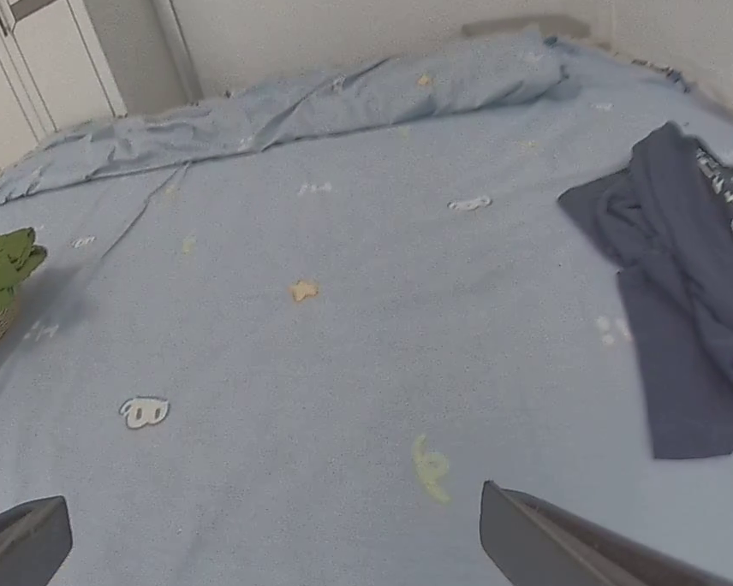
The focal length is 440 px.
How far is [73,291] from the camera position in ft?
1.708

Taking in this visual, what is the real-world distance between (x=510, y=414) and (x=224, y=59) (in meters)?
1.863

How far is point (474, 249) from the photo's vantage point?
1.565ft

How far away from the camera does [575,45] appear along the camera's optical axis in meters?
1.062

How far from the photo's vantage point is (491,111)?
2.595ft

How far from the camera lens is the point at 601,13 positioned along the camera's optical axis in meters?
1.069

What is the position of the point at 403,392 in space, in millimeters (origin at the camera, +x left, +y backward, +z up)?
(-30, -344, -76)

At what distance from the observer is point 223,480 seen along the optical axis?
295 mm

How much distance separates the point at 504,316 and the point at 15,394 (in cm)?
50.2

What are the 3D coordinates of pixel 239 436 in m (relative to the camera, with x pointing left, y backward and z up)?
(0.095, -0.325, -0.112)

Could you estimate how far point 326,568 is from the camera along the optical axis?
243mm

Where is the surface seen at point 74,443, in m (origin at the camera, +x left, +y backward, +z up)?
(0.252, -0.325, -0.137)

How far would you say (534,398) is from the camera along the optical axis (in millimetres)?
324

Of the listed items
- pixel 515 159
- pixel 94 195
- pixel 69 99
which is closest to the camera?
pixel 515 159

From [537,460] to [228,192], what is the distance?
23.29 inches

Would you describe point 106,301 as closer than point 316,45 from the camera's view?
Yes

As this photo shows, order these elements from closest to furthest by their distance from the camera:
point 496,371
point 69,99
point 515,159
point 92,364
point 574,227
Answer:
point 496,371
point 92,364
point 574,227
point 515,159
point 69,99

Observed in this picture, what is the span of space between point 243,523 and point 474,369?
0.677 feet

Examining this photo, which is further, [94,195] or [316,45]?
[316,45]

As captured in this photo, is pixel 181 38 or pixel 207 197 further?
pixel 181 38

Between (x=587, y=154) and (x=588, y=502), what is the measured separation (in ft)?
1.667

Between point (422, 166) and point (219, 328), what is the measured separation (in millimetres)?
391

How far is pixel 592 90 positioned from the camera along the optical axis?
82.1 centimetres
